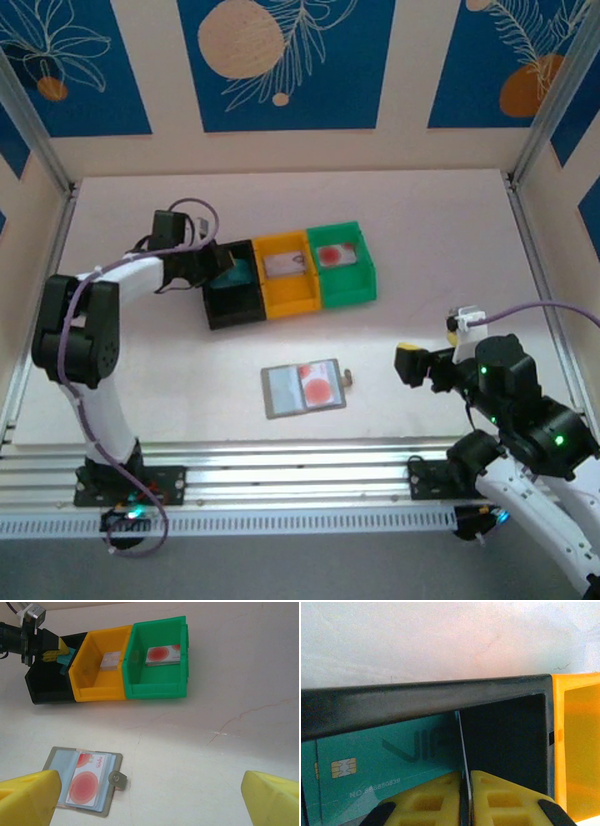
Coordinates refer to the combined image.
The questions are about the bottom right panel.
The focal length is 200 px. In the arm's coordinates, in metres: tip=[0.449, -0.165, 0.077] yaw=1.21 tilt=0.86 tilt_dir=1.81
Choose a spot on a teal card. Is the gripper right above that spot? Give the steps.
Teal card: pixel (377, 757)
Going straight down, the gripper lands at: (417, 761)
Offset right in the picture: about -0.025 m
Offset up in the picture: about 0.008 m
Picture right, in the arm's axes = (cos(yaw), sin(yaw)) = (cos(1.21), sin(1.21)) = (0.353, 0.936)
Picture up, in the arm's axes = (-sin(yaw), cos(yaw)) = (-0.936, 0.353)
Move = offset right * picture right + offset up * picture up = -0.025 * (0.353, 0.936) + 0.008 * (-0.936, 0.353) = (-0.016, -0.021) m
New position = tip + move = (0.449, -0.165) + (-0.016, -0.021) = (0.433, -0.186) m
Distance to move = sqrt((-0.016)^2 + (-0.021)^2) = 0.026 m
Lined up (within 0.02 m)? 0.026 >= 0.02, so no
